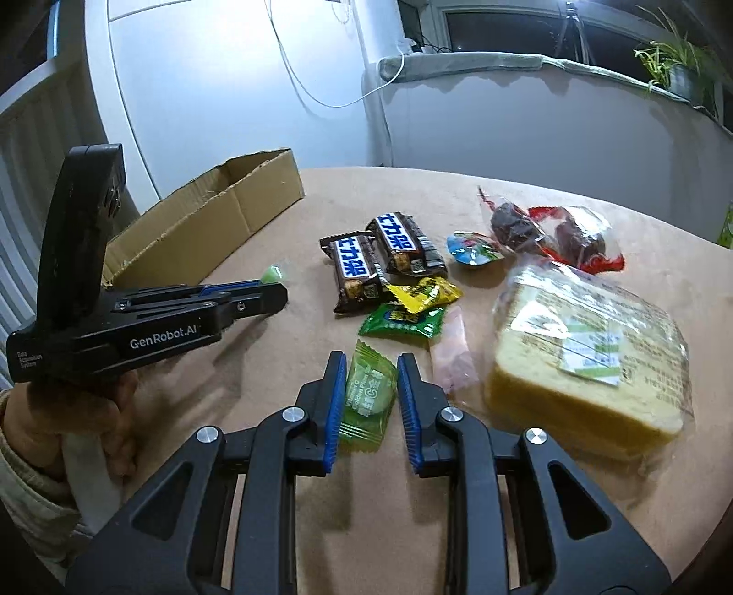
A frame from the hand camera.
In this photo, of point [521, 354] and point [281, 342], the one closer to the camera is point [521, 354].
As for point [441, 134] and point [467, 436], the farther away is point [441, 134].
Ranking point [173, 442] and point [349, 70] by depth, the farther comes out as point [349, 70].
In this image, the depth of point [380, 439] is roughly 10.7 cm.
